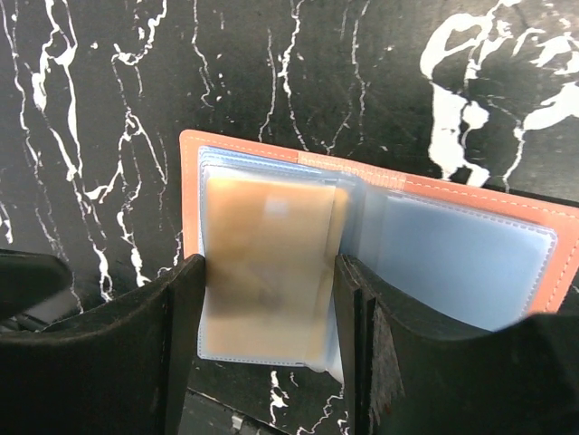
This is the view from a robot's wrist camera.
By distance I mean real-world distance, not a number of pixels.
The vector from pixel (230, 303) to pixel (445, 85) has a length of 115mm.
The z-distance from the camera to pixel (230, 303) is 150mm.
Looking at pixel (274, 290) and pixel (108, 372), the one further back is pixel (274, 290).
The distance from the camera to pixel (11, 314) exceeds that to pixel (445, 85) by 31mm.
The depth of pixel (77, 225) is 230mm.
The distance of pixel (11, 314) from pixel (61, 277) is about 24mm.
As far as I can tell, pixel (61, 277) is 150mm from the camera.
